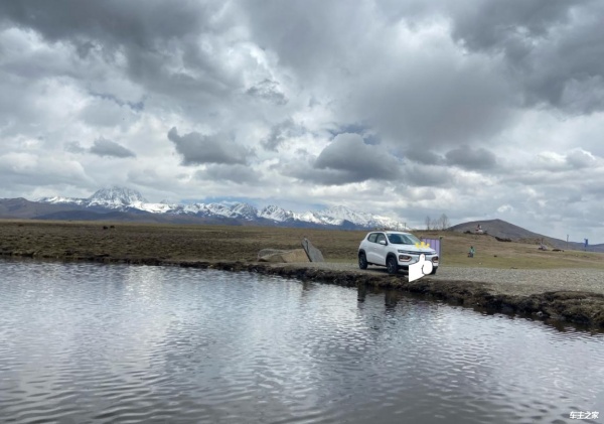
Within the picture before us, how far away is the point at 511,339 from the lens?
1348 cm

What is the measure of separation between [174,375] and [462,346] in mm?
7015

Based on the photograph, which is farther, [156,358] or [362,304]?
[362,304]

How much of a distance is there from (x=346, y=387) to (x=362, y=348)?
293cm

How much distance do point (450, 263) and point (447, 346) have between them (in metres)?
28.7

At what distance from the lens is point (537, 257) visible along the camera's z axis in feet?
173

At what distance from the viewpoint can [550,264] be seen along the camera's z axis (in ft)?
141

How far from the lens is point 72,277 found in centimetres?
2459

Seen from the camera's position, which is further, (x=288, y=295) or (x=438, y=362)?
(x=288, y=295)

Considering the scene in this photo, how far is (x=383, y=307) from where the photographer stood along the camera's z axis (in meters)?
18.4

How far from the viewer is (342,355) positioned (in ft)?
36.4

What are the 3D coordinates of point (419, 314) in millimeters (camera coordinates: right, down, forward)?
(3956, 3463, 17031)

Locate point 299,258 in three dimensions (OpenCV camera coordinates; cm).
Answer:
(-19, 351, 3822)

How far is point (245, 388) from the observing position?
28.2ft

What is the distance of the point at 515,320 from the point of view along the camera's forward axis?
16656 mm

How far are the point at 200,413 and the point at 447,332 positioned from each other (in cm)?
864

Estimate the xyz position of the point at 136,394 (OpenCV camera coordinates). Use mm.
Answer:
(-2675, 2943, 8156)

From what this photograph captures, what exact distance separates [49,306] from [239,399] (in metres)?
10.5

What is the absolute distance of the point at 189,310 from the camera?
16.1 m

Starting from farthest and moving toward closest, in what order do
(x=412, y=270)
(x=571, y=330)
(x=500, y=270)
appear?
(x=500, y=270), (x=412, y=270), (x=571, y=330)

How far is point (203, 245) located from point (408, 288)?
39.4 metres

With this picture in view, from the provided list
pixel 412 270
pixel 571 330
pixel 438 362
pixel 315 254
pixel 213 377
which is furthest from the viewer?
pixel 315 254

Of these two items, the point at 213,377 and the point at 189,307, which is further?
the point at 189,307
